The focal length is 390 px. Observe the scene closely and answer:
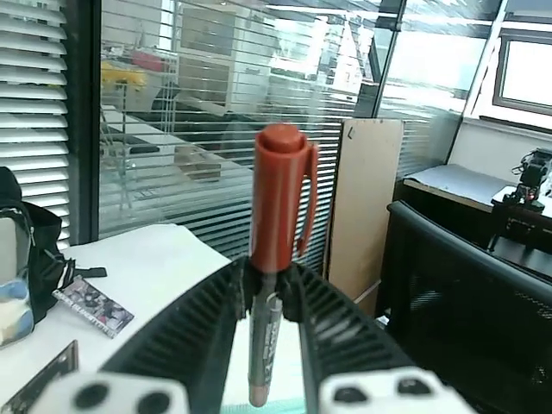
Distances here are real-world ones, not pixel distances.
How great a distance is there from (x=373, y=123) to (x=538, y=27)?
3.356 feet

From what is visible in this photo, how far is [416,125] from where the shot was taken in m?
1.457

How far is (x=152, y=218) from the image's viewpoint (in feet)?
2.611

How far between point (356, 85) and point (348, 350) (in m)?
1.122

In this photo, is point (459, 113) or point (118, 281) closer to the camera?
point (118, 281)

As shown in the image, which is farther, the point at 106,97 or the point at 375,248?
the point at 375,248

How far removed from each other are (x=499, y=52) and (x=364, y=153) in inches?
39.95

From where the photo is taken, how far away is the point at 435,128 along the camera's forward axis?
159.2 cm

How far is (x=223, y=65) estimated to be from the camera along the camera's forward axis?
31.05 inches

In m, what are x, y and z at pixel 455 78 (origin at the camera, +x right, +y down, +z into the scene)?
(0.696, -0.523, 1.581)

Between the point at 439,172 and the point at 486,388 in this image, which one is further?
the point at 439,172

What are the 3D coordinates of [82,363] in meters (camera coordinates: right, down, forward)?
(-0.240, 0.187, 0.465)

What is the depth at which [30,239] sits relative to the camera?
44.9 cm

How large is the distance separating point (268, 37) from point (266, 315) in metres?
0.813

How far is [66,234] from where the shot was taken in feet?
2.213

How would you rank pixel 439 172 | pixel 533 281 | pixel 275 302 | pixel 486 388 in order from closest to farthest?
1. pixel 275 302
2. pixel 533 281
3. pixel 486 388
4. pixel 439 172

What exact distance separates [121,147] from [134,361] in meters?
0.682

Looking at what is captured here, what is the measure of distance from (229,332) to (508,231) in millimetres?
1214

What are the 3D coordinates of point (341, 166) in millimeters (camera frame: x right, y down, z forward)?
(161, -116, 1098)

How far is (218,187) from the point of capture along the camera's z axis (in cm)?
89.7

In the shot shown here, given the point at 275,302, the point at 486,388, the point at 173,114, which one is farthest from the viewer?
the point at 173,114

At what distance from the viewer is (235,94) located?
32.84 inches

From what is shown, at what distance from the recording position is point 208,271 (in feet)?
2.281
